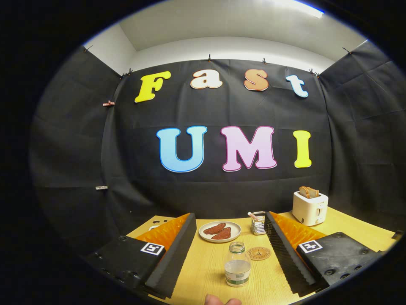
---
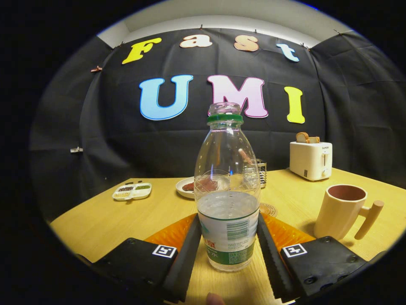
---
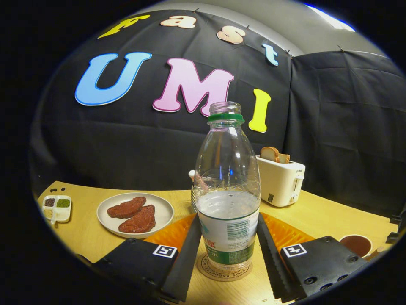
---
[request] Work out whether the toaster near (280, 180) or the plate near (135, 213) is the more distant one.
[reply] The toaster
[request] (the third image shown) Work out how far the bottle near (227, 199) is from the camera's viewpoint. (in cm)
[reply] Approx. 9.7 cm
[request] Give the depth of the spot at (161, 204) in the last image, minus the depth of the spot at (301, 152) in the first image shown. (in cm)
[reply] -42.9 cm
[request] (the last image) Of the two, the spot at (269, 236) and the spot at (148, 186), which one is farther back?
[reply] The spot at (148, 186)
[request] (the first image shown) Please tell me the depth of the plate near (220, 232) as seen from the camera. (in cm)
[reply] Approx. 52.9 cm
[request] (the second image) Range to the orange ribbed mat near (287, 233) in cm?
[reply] Approx. 7.8 cm
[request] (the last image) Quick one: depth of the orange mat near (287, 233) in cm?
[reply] Approx. 7.8 cm
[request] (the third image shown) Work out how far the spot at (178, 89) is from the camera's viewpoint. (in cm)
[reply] Approx. 48.6 cm
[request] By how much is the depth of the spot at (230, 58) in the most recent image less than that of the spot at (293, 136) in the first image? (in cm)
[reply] 21.0 cm
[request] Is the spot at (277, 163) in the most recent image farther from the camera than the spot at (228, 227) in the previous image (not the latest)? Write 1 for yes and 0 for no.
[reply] 1
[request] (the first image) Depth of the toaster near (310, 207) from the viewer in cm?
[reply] Approx. 41.2 cm
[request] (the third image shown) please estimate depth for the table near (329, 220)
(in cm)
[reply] Approx. 22.8 cm
